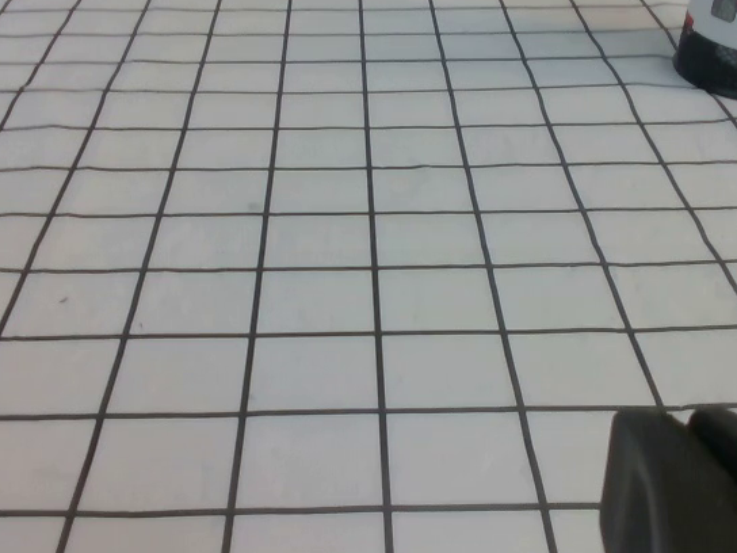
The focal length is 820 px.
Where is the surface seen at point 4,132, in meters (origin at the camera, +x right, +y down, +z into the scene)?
(-0.193, -0.076, 0.438)

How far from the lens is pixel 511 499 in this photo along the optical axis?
259 millimetres

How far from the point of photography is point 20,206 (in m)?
0.384

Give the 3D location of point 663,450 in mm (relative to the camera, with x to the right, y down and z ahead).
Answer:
(35, 21, 97)

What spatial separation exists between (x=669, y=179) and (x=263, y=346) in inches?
8.59

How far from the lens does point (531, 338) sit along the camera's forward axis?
12.42 inches

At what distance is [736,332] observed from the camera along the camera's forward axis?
1.043 ft

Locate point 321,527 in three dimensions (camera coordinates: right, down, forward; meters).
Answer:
(-0.014, 0.077, 0.251)

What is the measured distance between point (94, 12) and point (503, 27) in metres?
0.274

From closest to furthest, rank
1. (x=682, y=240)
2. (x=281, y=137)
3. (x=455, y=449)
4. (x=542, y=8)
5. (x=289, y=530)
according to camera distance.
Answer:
(x=289, y=530) < (x=455, y=449) < (x=682, y=240) < (x=281, y=137) < (x=542, y=8)

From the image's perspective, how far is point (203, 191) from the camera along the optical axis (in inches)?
15.50

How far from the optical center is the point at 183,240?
0.364 metres

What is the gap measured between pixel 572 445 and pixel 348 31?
34.9cm

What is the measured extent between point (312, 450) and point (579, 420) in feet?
0.304

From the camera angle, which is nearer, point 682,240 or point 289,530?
point 289,530

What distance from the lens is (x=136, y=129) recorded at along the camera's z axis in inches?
17.33

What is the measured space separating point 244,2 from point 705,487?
0.548 metres

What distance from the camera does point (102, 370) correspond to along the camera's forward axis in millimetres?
303

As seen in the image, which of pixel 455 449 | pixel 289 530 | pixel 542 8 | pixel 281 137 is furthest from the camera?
pixel 542 8

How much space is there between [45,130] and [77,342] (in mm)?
172

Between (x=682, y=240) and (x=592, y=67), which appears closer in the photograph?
(x=682, y=240)

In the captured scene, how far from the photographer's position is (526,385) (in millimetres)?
297

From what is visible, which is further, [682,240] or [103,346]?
[682,240]
